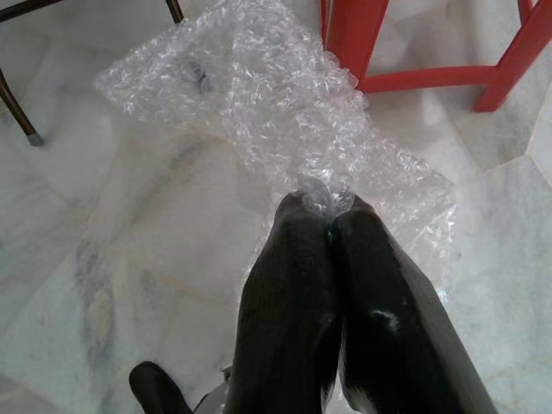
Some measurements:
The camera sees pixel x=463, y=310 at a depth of 0.617 m.
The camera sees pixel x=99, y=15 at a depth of 0.853 m.
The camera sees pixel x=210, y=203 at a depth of 0.699 m.
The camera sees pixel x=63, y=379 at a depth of 0.697 m.
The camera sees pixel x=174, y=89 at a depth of 0.134 m.
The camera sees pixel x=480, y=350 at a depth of 0.603 m.
